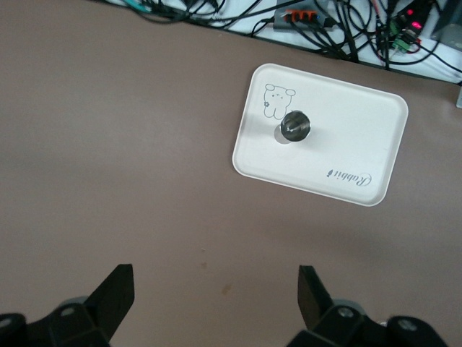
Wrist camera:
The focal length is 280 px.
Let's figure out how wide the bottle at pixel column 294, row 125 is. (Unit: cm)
4.5cm, roughly.
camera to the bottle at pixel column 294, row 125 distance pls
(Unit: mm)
431mm, roughly.
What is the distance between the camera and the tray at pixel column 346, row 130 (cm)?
It's 54.4cm away.
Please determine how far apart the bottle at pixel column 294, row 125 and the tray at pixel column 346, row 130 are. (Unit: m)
Close to 0.170m.
